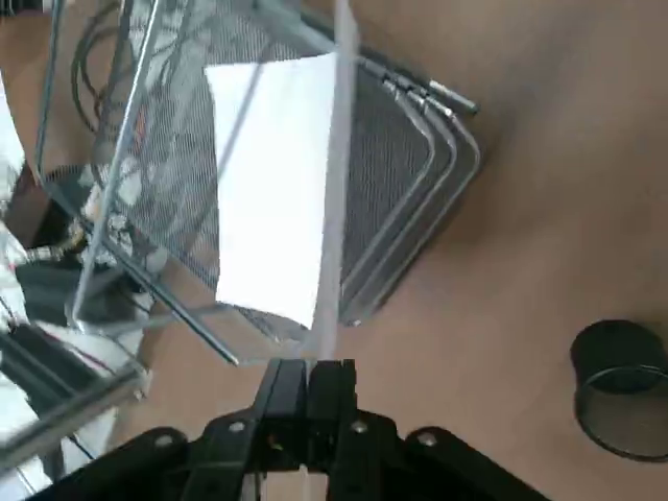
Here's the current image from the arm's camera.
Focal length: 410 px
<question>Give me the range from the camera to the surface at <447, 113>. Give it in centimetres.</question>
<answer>~34.6 cm</answer>
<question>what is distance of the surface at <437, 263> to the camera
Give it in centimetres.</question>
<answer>~46.0 cm</answer>
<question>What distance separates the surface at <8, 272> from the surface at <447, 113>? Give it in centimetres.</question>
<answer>~98.9 cm</answer>
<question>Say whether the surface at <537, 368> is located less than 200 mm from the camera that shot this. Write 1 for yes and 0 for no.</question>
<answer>0</answer>
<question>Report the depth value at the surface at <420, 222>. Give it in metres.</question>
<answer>~0.388 m</answer>
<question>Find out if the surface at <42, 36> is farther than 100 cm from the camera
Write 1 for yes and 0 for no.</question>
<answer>0</answer>
